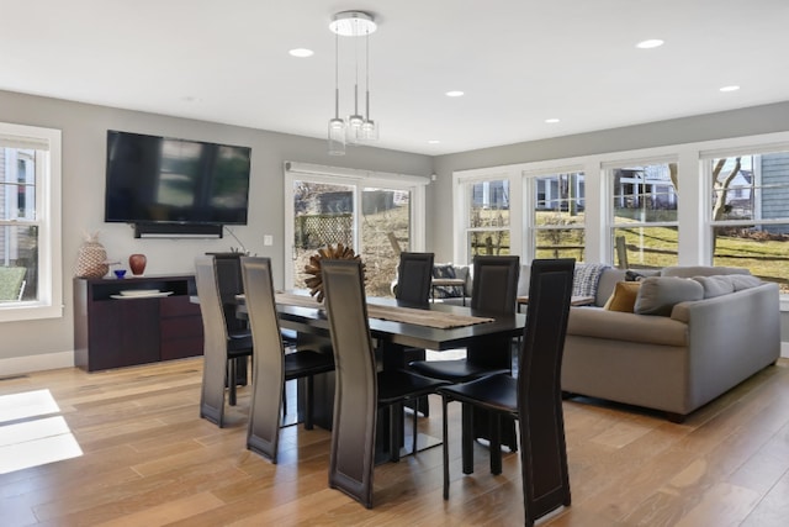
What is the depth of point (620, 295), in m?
3.94
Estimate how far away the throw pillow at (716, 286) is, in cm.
405.5
